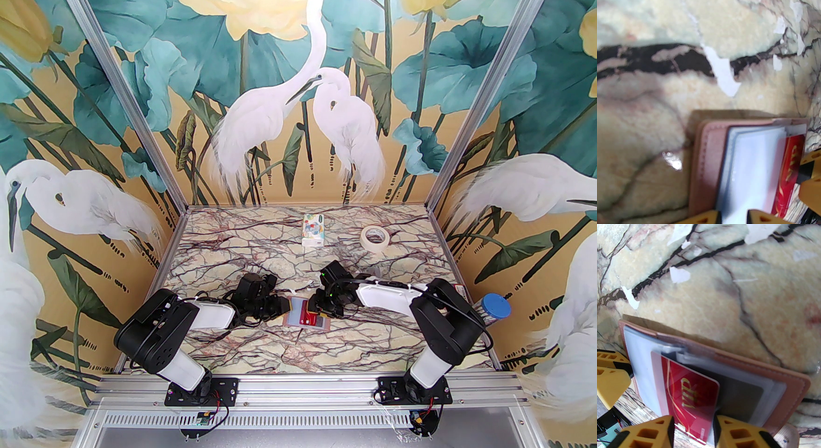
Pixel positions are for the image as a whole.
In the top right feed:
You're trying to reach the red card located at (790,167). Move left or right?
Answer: right
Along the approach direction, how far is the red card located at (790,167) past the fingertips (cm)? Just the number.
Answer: 4.6
